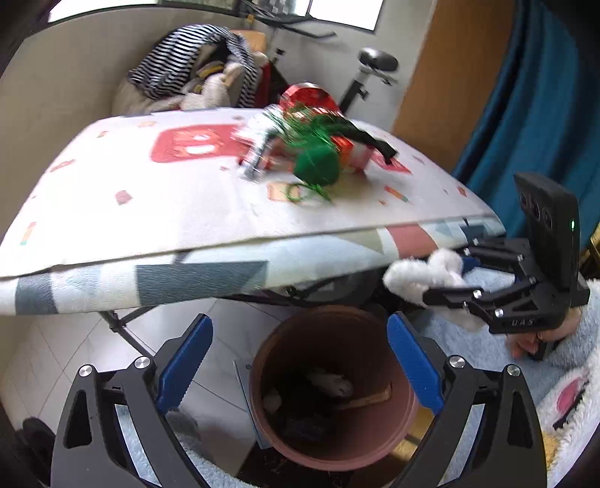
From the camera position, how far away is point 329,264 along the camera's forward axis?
21.7 centimetres

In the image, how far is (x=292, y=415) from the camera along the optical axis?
386 millimetres

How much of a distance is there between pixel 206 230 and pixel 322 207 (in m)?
0.14

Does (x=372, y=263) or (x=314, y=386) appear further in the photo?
(x=314, y=386)

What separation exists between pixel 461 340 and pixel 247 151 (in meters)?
0.44

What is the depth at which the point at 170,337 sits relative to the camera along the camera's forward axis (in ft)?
1.86

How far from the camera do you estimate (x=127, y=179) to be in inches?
9.27

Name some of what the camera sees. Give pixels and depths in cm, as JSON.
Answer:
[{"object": "brown bin", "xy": [333, 387], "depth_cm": 42.5}]

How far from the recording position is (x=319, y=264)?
214mm

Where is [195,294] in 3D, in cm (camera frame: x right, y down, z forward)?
(-8.2, 3.6, 17.1)

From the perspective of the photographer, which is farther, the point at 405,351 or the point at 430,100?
the point at 430,100

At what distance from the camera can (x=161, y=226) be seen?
196mm

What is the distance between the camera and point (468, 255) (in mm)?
189

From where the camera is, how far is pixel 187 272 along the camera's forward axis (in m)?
0.17

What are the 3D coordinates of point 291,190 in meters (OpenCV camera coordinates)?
(-0.007, -0.073, 0.279)

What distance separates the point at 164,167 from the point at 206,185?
8.6cm

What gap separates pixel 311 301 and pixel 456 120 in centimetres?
79.6

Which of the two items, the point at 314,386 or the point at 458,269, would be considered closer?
the point at 458,269
